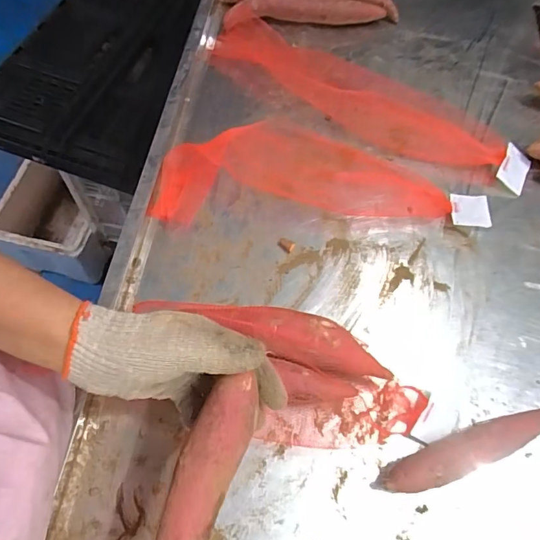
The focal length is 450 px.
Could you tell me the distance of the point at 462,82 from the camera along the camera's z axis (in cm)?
61.5

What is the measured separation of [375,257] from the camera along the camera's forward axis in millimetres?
486

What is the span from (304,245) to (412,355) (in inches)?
6.16

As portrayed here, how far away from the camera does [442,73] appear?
24.56 inches

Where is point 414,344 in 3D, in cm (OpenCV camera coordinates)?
(14.1, 7.4, 44.5)

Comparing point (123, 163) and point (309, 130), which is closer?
point (309, 130)

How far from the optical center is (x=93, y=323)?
269 mm

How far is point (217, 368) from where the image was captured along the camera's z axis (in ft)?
0.925

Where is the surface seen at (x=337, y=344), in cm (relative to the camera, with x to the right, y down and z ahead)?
(5.9, 6.6, 39.4)

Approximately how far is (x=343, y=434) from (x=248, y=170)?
303mm

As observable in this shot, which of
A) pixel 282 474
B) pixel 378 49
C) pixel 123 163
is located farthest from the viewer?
pixel 123 163

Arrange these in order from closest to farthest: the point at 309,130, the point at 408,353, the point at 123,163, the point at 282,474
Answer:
the point at 282,474 < the point at 408,353 < the point at 309,130 < the point at 123,163

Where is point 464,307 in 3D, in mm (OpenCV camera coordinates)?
(197, 38, 463)

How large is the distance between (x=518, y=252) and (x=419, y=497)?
0.912 feet

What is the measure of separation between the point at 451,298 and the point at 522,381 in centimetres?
9.9

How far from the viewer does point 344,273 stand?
47.7 centimetres

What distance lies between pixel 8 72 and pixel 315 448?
91.5 centimetres

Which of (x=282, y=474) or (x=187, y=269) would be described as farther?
(x=187, y=269)

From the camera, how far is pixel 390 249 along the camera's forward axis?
492 millimetres

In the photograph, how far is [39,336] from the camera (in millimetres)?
267

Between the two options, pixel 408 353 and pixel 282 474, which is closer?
pixel 282 474

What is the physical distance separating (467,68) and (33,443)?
67.0cm

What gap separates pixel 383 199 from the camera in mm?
521
